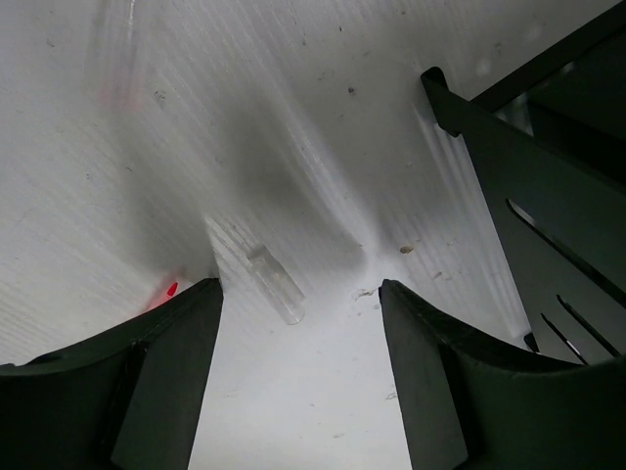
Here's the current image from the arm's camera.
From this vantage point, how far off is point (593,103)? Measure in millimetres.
88 millimetres.
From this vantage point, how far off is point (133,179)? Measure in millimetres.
119 millimetres.
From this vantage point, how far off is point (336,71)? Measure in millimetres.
113 millimetres.
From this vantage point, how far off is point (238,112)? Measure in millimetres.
114 millimetres.
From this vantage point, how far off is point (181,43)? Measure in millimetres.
100 millimetres.
